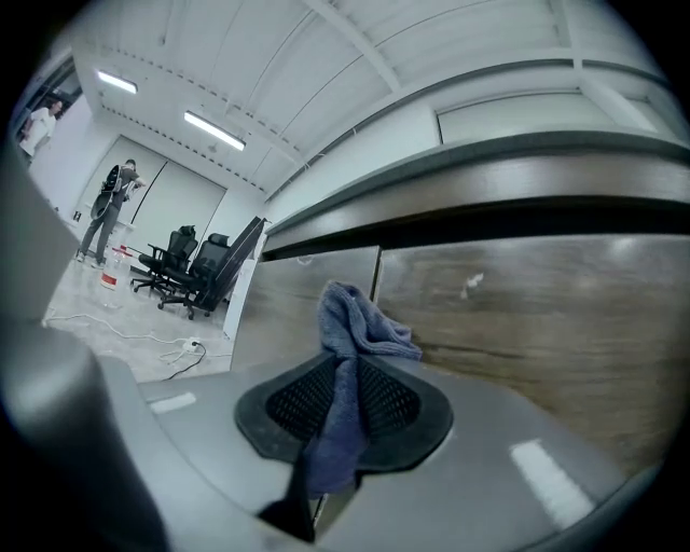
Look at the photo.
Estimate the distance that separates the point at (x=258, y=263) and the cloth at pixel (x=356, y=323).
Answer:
That's roughly 0.371 meters.
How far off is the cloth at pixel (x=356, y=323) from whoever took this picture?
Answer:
Its depth is about 0.103 meters.
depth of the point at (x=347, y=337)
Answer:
Depth: 0.101 meters.
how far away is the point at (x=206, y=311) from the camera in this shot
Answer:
Its depth is about 1.699 meters.
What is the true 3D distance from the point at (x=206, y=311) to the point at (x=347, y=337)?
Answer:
My estimate is 2.531 meters.
